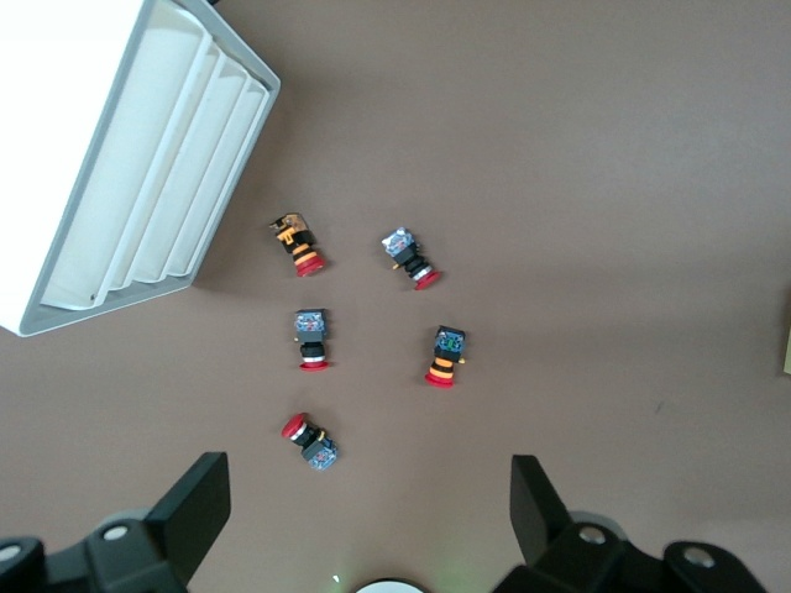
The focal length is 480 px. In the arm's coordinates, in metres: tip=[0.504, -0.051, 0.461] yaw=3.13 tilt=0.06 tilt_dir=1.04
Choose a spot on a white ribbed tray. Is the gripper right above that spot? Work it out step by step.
White ribbed tray: pixel (148, 161)
Going straight down, the gripper lands at: (401, 300)
Error right in the picture ≈ -0.200 m
Error up in the picture ≈ 0.150 m
Picture right, in the arm's axes = (cos(yaw), sin(yaw)) = (cos(3.13), sin(3.13)) = (-1.000, 0.012)
Picture up, in the arm's axes = (-sin(yaw), cos(yaw)) = (-0.012, -1.000)
Move = error right × picture right + error up × picture up = -0.200 × (-1.000, 0.012) + 0.150 × (-0.012, -1.000) = (0.198, -0.152) m
New position = tip + move = (0.504, -0.051) + (0.198, -0.152) = (0.702, -0.203) m
Distance to move = √(0.198² + (-0.152)²) = 0.250 m
Lined up (within 0.02 m)? 0.250 ≥ 0.02, so no
